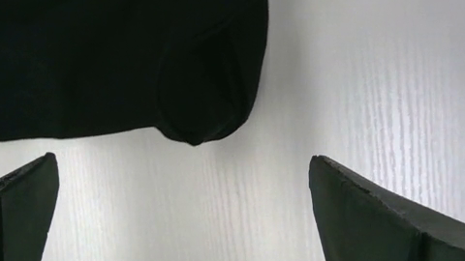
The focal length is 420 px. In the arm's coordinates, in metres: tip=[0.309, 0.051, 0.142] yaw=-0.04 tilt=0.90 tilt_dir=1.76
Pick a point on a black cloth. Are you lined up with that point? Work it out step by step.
Black cloth: pixel (4, 14)
Spot straight below the gripper: (238, 138)
Offset right in the image ≈ -0.167 m
Offset up in the image ≈ 0.085 m
Image right, in the arm's axes = (cos(yaw), sin(yaw)) = (cos(-0.04), sin(-0.04)) = (0.999, -0.040)
Image up, in the arm's axes = (-sin(yaw), cos(yaw)) = (0.040, 0.999)
Move = offset right * image right + offset up * image up = -0.167 * (0.999, -0.040) + 0.085 * (0.040, 0.999) = (-0.163, 0.092) m
Goal = tip + move = (0.309, 0.051) + (-0.163, 0.092) = (0.146, 0.143) m
Length of the move = sqrt((-0.163)^2 + 0.092^2) = 0.187 m
Lined up (within 0.02 m)? 0.187 >= 0.02, so no
